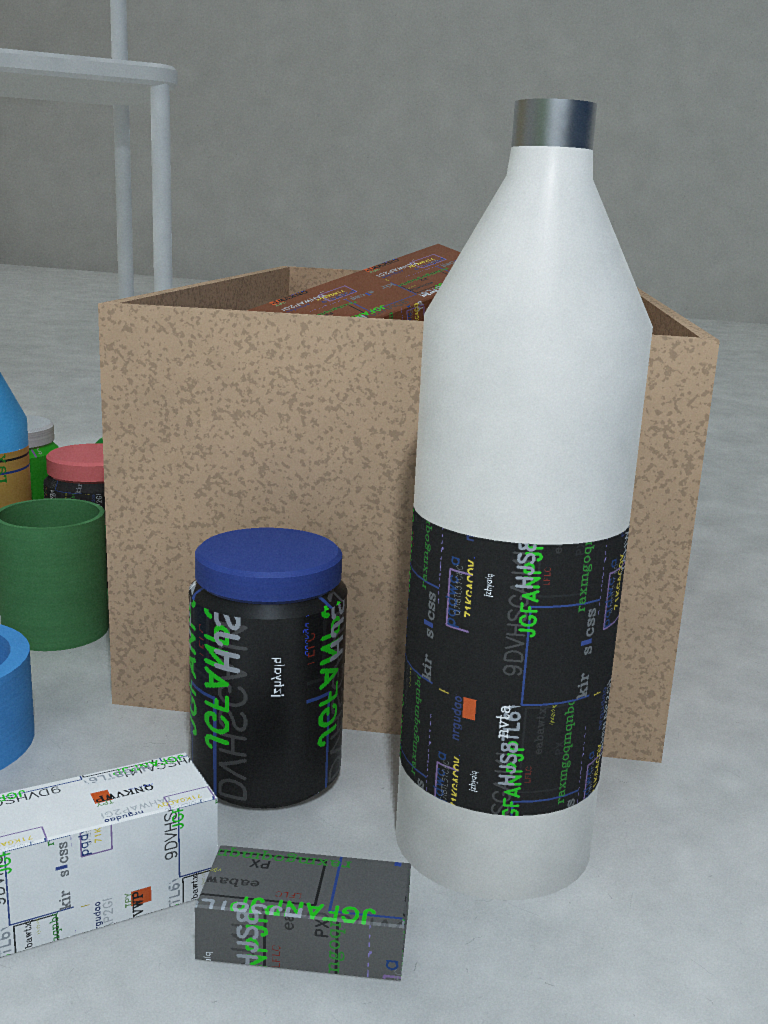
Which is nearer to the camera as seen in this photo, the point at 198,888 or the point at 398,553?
the point at 198,888

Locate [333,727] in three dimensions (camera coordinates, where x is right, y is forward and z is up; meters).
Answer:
(-0.024, 0.479, -0.102)

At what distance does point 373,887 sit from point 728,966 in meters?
0.139

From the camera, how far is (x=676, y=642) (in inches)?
20.14

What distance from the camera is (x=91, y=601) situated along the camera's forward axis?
2.085 feet

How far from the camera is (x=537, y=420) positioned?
0.362 meters

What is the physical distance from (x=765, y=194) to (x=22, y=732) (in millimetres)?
2880

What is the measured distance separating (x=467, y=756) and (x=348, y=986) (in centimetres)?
9.5

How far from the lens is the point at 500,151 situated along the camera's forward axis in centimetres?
314.2

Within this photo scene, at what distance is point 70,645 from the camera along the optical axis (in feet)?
2.072

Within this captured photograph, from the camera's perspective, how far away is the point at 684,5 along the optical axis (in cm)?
284.8

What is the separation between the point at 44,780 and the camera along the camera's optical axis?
0.489 m

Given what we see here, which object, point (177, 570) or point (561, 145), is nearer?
point (561, 145)

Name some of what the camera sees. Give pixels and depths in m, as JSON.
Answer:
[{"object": "mug", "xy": [54, 572], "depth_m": 0.614}, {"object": "bottle", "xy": [520, 525], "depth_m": 0.373}]

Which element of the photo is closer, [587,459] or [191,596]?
[587,459]

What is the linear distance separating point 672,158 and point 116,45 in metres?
1.770

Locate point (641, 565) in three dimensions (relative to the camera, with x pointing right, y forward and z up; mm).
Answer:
(128, 503, -27)

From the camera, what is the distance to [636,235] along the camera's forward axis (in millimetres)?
3049
